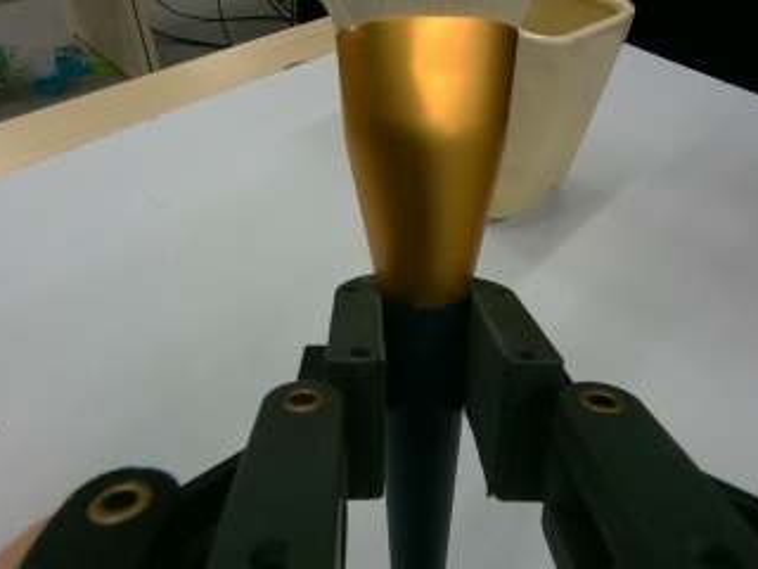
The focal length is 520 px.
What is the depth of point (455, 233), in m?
0.079
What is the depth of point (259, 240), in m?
0.284
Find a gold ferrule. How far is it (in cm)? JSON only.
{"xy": [425, 67], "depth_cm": 7.0}
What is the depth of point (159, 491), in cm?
5.3
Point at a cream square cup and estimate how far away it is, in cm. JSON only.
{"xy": [541, 152], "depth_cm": 26.6}
